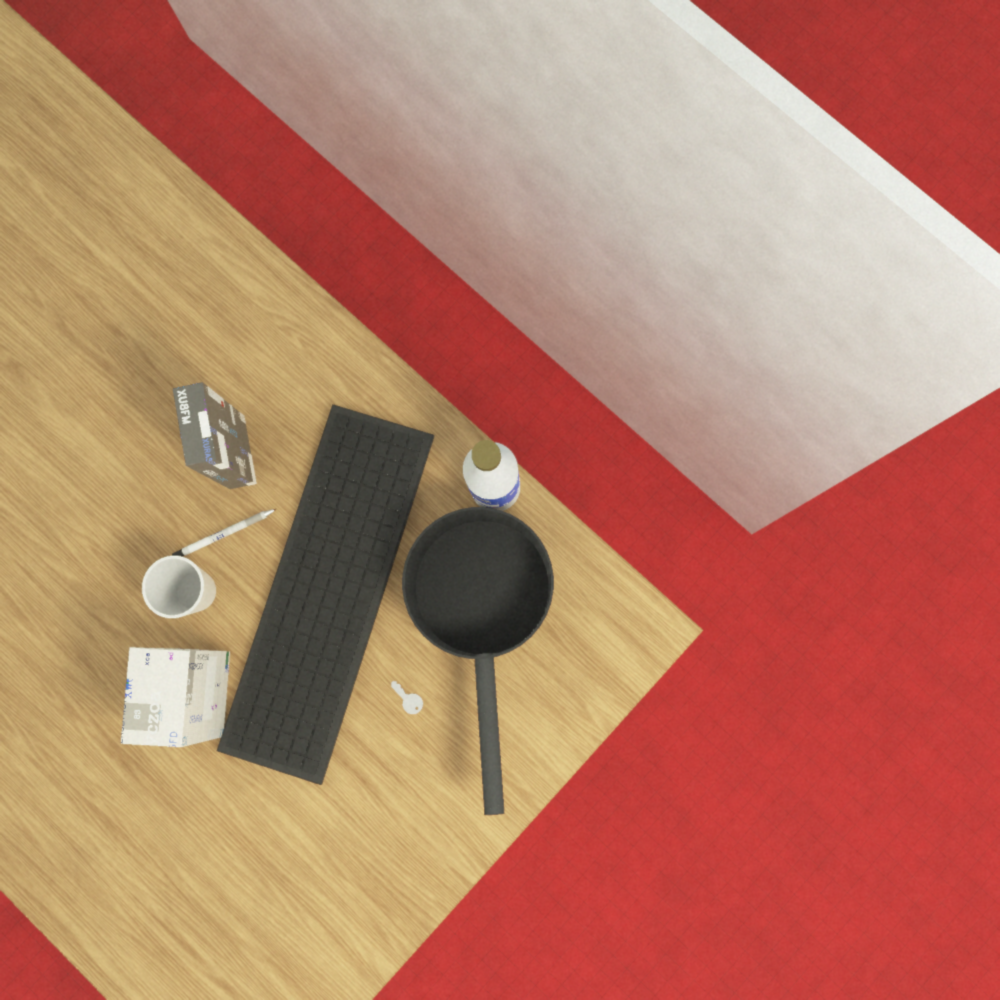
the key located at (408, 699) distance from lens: 1.39 m.
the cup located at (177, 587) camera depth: 1.41 m.
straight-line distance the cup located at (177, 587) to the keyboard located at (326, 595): 0.18 m.
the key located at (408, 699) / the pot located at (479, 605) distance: 0.14 m.
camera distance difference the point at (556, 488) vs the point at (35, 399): 0.68 m.
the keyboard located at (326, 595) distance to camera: 1.39 m.
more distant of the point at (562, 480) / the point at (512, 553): The point at (562, 480).
